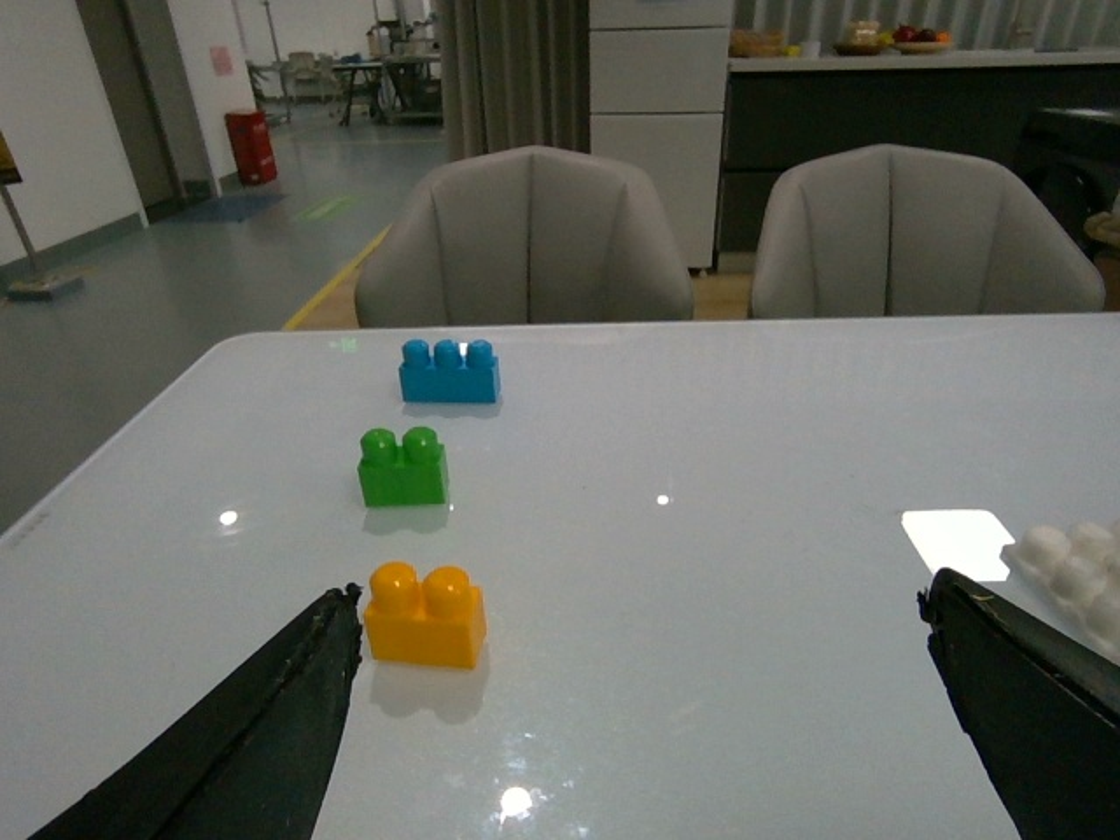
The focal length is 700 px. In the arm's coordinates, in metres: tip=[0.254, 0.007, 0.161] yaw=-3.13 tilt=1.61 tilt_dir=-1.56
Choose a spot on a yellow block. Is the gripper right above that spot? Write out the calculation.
Yellow block: pixel (426, 615)
Spot straight below the gripper: below the image
Gap right in the image: about -0.077 m
Gap up in the image: about 0.221 m
Image right, in the arm's axes = (cos(yaw), sin(yaw)) = (cos(-3.13), sin(-3.13)) = (-1.000, -0.012)
Image up, in the arm's axes = (-sin(yaw), cos(yaw)) = (0.012, -1.000)
Move = gap right * image right + gap up * image up = -0.077 * (-1.000, -0.012) + 0.221 * (0.012, -1.000) = (0.080, -0.220) m
New position = tip + move = (0.254, 0.007) + (0.080, -0.220) = (0.334, -0.213) m
Length of the move = sqrt(0.080^2 + (-0.220)^2) = 0.234 m
Lined up (within 0.02 m)? 0.234 >= 0.02, so no
